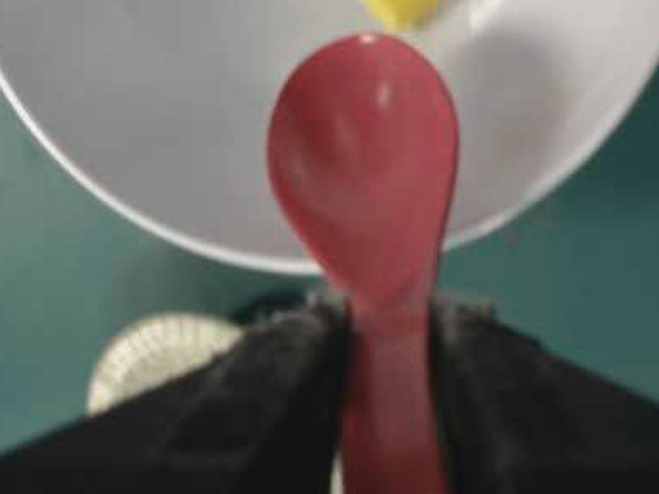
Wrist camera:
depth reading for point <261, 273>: 27 centimetres.
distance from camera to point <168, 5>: 23 centimetres.
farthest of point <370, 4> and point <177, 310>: Point <177, 310>.
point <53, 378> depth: 30 centimetres.
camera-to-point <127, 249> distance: 28 centimetres.
